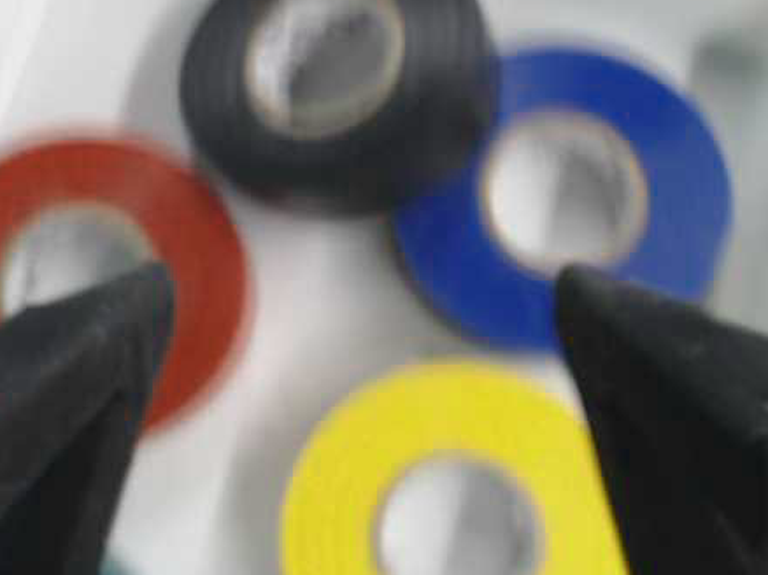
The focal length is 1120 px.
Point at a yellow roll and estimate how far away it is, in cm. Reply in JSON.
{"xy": [472, 409], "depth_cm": 23.4}
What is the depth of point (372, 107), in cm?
23.0
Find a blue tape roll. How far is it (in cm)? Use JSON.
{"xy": [498, 297], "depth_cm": 23.8}
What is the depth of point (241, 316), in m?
0.237
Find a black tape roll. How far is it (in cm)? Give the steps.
Pixel: (416, 107)
Opposite edges: (183, 70), (495, 70)
Size in pixels = 495 - 183 = 312 px
Physical size ≈ 6.8 cm
Depth = focal length × physical size / size in pixels = 1120 × 6.8 / 312 = 24.4 cm
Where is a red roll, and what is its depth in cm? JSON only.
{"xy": [125, 177], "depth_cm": 24.4}
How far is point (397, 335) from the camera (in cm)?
25.4
